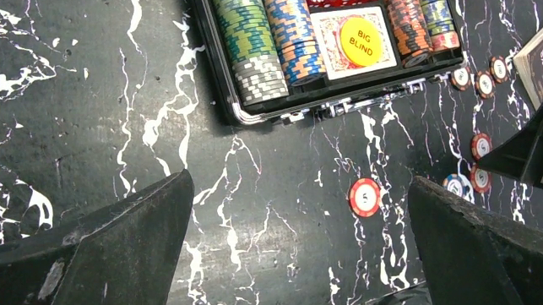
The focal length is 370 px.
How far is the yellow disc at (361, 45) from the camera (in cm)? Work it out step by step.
Real size ≈ 5.3 cm
Edge pixels: (354, 15), (367, 66)
Size in the image = √((367 - 354)² + (66 - 15)²) = 53 px
Distance from the camera = focal length · real size / size in the image = 370 · 5.3 / 53 = 37.0 cm
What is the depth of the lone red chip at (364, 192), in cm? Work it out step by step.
Real size ≈ 3.9 cm
Edge pixels: (363, 178), (366, 216)
Size in the image = √((366 - 363)² + (216 - 178)²) = 38 px
Distance from the camera = focal length · real size / size in the image = 370 · 3.9 / 38 = 38.0 cm
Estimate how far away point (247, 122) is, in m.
0.289
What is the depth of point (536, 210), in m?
0.537
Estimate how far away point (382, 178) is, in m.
0.398
